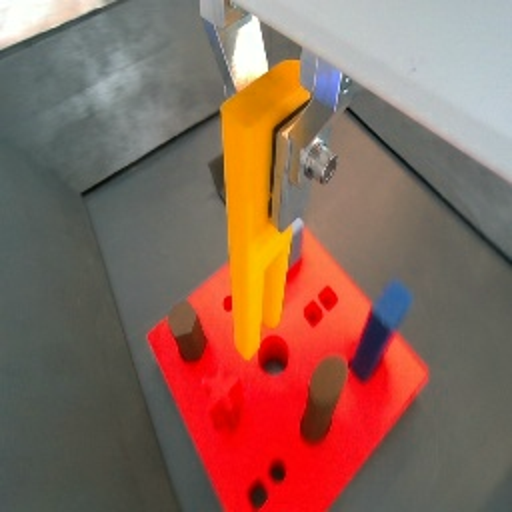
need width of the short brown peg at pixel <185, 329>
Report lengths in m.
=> ~0.029 metres.
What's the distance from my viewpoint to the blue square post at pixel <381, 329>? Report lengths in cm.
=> ~26.3 centimetres.
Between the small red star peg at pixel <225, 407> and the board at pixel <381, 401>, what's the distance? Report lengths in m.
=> ~0.164 metres.
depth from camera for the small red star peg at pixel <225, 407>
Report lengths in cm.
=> ~28.8 centimetres.
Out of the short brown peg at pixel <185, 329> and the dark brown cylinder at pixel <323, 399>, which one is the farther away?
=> The short brown peg.
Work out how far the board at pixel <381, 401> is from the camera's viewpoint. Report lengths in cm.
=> ~32.4 centimetres.
